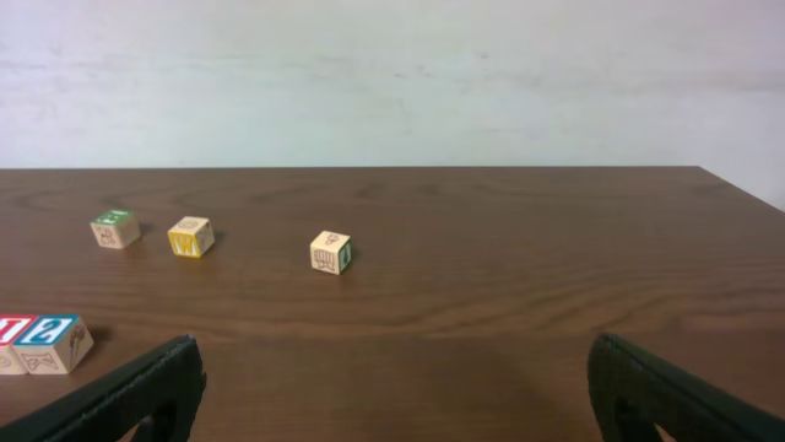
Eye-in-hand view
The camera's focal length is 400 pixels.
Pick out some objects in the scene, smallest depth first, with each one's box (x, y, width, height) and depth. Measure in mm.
wooden alphabet block: [13, 314, 80, 60]; 271 mm
wooden alphabet block: [310, 231, 42, 44]; 376 mm
wooden alphabet block: [168, 216, 47, 42]; 392 mm
wooden alphabet block: [91, 210, 49, 39]; 406 mm

